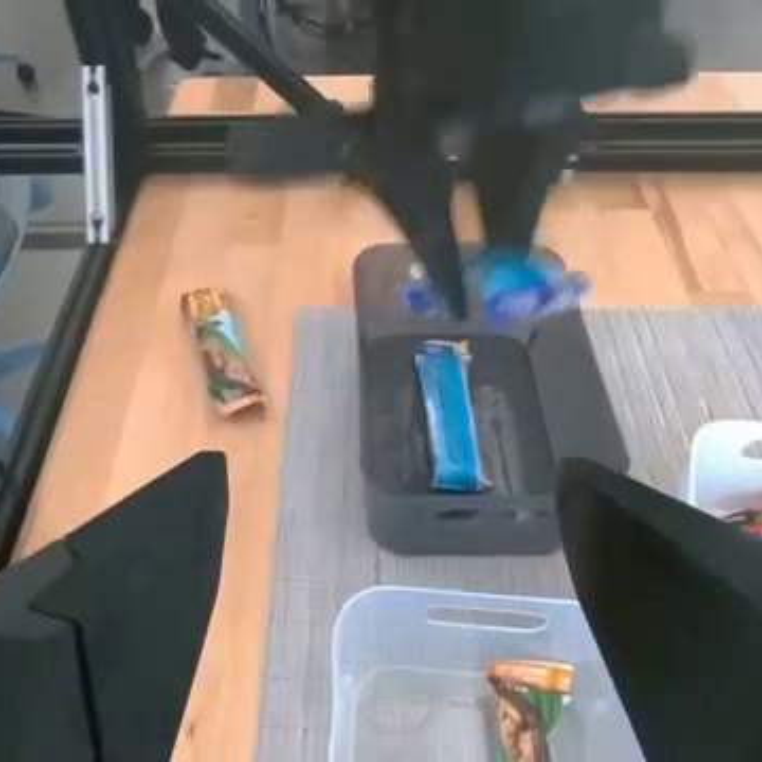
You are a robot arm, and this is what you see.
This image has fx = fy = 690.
<question>How big is the sideways gap from the hand to the black tray located at (x=513, y=449), and which way in inches? A rough figure will do.</question>
<answer>right by 4</answer>
<question>What is the remaining forward travel for the fingers to reach the black tray located at (x=513, y=449) in inches? A rough figure will do.</question>
<answer>12</answer>
